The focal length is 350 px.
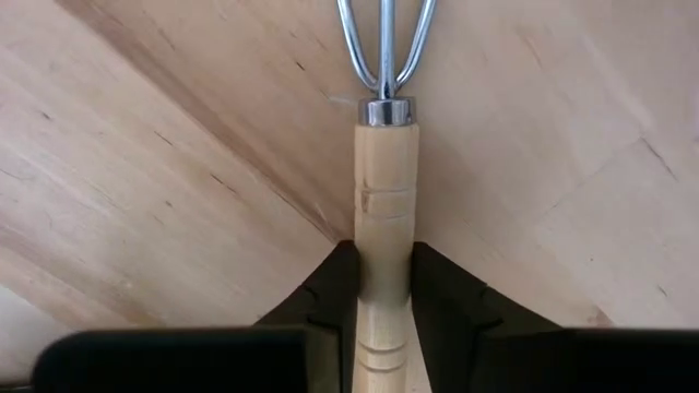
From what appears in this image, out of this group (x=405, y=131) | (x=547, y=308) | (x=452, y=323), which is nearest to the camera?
(x=452, y=323)

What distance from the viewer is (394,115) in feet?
0.298

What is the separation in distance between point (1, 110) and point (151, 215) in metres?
0.051

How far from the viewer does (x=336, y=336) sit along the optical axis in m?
0.060

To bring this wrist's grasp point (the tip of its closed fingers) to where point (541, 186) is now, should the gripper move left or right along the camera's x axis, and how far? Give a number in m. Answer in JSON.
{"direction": "right", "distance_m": 0.047}

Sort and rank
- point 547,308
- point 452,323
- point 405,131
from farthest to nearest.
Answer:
point 547,308, point 405,131, point 452,323

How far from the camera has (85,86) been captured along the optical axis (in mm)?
101

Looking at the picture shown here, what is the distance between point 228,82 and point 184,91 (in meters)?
0.014

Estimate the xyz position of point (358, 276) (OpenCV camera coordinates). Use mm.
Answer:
(2, 21, 95)

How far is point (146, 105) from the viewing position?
0.336 feet

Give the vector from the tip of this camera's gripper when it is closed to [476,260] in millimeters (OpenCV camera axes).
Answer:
(30, 1, 4)

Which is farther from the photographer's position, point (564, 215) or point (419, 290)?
point (564, 215)

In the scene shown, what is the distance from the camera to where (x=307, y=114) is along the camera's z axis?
102 mm

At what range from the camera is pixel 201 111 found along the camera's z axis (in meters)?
0.102

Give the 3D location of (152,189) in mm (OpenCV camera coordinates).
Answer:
(-63, -3, 110)

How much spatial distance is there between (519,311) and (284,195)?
7.2 centimetres

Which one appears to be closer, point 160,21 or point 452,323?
point 452,323

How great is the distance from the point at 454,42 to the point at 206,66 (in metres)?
0.068

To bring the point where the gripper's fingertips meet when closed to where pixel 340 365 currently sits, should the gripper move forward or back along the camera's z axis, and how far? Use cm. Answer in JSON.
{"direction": "back", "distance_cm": 4.4}

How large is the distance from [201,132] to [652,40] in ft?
0.417

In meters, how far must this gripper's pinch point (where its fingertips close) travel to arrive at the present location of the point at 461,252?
0.025

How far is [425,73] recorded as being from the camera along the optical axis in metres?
0.097

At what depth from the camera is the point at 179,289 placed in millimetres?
121

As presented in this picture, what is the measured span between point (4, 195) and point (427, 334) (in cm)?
13.7

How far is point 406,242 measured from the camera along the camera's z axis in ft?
0.326

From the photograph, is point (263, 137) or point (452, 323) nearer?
point (452, 323)

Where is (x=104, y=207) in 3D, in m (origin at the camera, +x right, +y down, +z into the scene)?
(-0.080, 0.003, 0.113)
